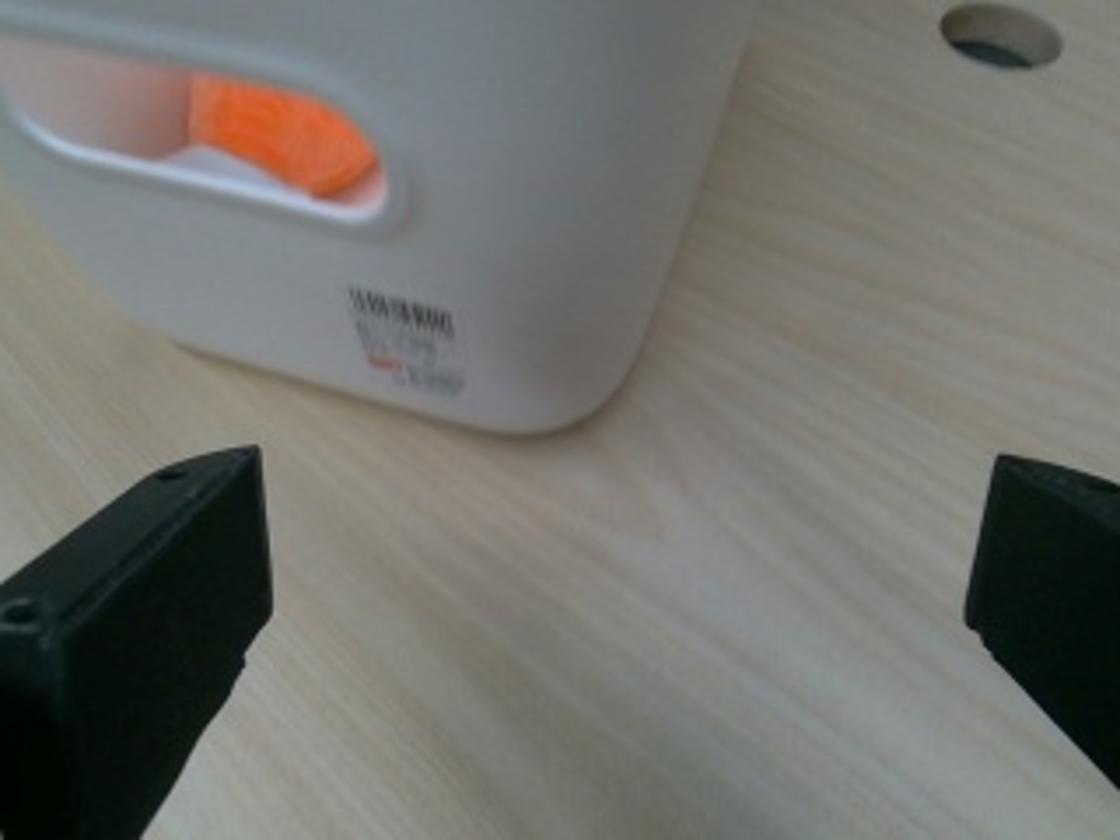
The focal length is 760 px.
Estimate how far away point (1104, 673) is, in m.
0.073
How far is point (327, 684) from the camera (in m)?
0.187
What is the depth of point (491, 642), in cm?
19.2
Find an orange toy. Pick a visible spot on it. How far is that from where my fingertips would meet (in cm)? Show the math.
Where the fingertips would meet: at (600, 478), depth ≈ 11.2 cm
Orange toy: at (271, 127), depth ≈ 23.1 cm
Forward = object depth - fingertip depth = 23.1 - 11.2 = 11.9 cm
Right of the fingertips ≈ -9.1 cm
Down from the fingertips ≈ -9.8 cm
Straight-line distance = sqrt(forward^2 + right^2 + down^2) = sqrt(11.9^2 + (-9.1)^2 + (-9.8)^2) = 17.9 cm
